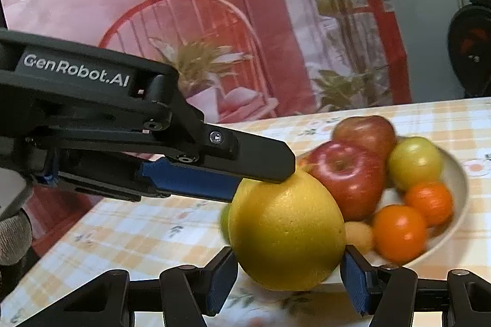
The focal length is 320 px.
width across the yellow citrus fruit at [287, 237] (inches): 2
